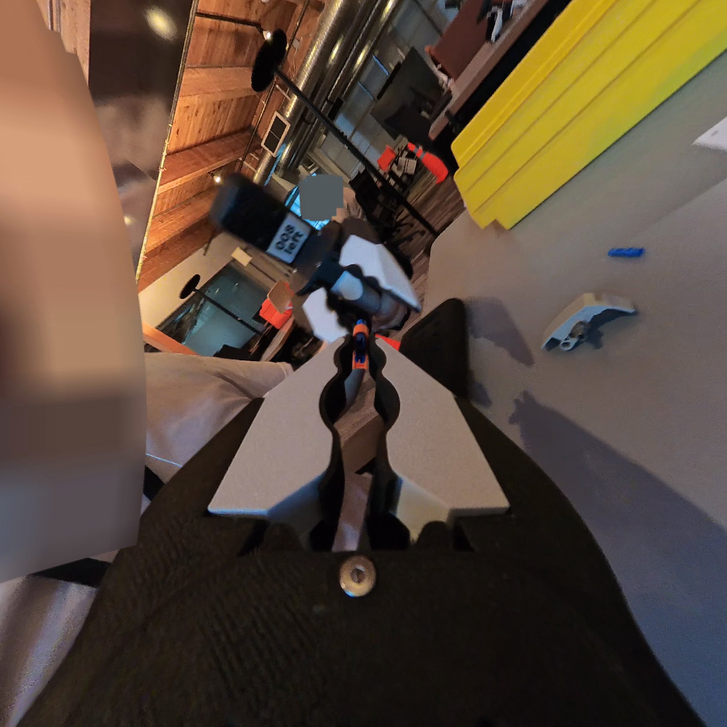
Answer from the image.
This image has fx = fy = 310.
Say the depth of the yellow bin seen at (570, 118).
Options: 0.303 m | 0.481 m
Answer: 0.303 m
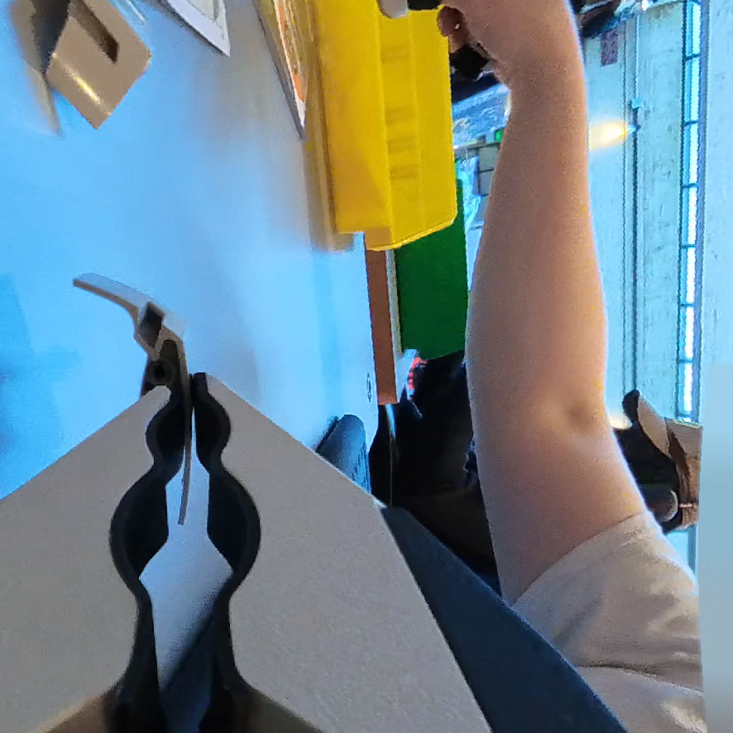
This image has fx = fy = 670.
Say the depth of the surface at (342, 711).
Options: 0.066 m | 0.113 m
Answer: 0.066 m
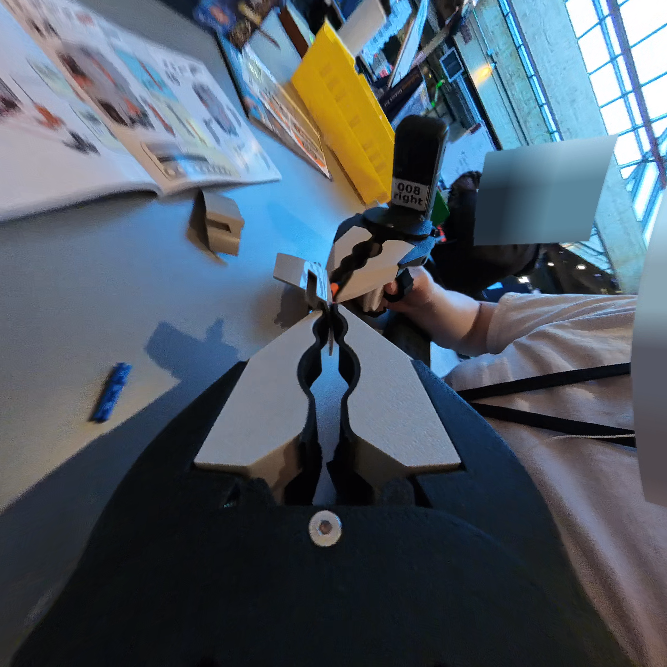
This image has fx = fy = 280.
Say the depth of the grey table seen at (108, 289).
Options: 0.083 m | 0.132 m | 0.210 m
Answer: 0.132 m
